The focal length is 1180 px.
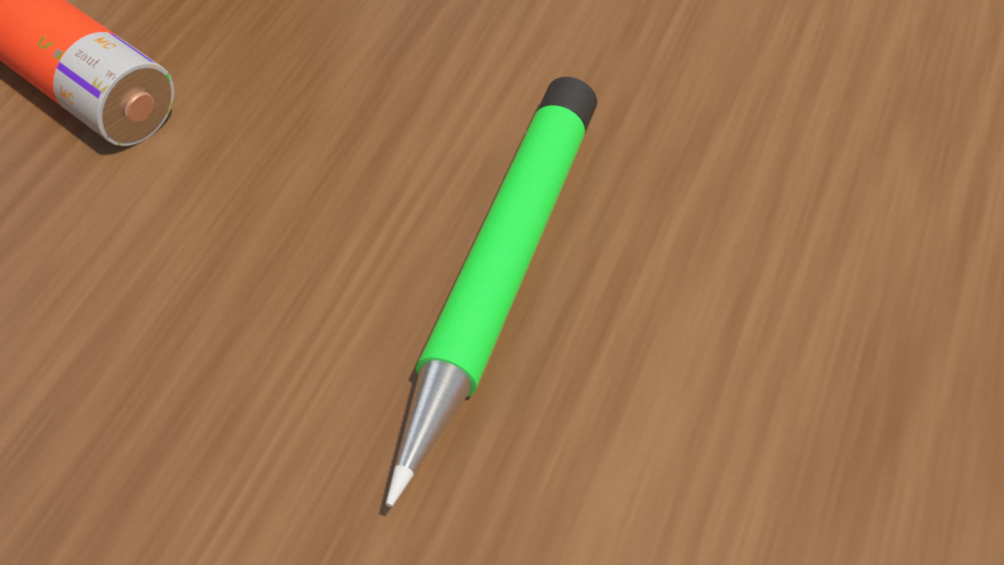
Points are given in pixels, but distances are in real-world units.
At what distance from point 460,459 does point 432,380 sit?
16 mm

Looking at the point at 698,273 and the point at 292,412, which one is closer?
the point at 292,412

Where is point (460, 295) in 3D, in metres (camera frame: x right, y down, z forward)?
(-0.008, 0.003, 0.234)

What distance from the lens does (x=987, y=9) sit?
1.017 feet

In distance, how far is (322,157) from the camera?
0.274 metres

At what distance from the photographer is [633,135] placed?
279mm

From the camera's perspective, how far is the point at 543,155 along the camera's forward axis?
0.846ft

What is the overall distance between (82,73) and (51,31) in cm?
1.6

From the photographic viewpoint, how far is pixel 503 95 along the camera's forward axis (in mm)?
288

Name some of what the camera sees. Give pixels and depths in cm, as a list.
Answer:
- marker (493,272): 23.7 cm

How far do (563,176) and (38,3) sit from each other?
5.11 inches

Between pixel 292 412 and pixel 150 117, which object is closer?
pixel 292 412

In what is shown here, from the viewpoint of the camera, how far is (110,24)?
0.996 ft

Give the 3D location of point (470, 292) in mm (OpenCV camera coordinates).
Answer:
(-6, 2, 234)

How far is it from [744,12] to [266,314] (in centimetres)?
15.0

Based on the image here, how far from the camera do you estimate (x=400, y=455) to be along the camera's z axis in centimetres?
21.5

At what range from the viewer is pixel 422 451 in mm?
216

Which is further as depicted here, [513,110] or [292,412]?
[513,110]
